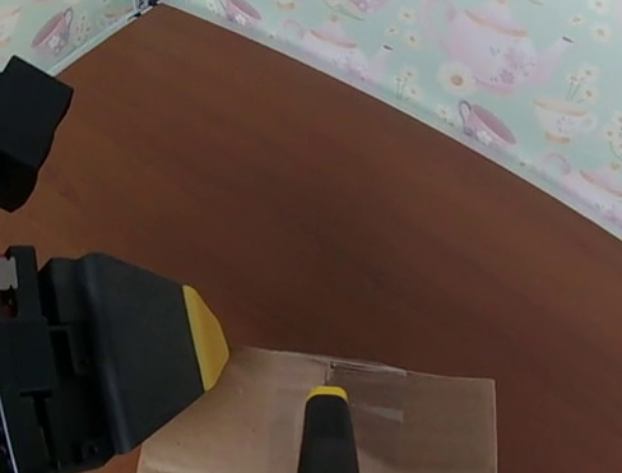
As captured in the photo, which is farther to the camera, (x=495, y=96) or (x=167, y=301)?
(x=495, y=96)

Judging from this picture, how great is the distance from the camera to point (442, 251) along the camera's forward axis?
430 millimetres

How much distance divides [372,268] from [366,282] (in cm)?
1.4

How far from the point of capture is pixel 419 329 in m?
0.391

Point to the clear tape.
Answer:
(370, 388)

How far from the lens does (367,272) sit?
1.362 feet

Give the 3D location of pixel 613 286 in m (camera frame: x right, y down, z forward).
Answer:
(0.268, 0.045, 0.421)

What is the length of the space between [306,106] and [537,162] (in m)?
0.239

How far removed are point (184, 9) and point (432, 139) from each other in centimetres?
36.8

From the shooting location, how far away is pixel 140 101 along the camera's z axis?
509mm

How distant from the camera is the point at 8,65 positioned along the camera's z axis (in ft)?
0.551

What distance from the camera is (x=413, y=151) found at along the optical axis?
489mm

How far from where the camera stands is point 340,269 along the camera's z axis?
0.415m

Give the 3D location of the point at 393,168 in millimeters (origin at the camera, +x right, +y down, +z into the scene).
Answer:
(73, -60, 475)

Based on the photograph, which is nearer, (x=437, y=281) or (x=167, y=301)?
(x=167, y=301)

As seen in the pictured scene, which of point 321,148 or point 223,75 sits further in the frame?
point 223,75

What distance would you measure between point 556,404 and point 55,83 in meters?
0.381

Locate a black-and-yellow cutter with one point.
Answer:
(326, 445)

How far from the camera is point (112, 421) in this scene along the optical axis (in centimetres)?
14.0
